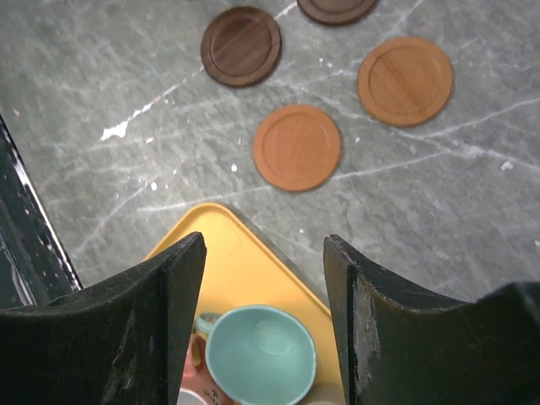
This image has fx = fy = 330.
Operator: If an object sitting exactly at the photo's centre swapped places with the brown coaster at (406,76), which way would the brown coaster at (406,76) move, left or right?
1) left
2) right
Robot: 1
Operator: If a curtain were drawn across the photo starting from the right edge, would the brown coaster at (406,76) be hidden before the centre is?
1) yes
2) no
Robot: 1
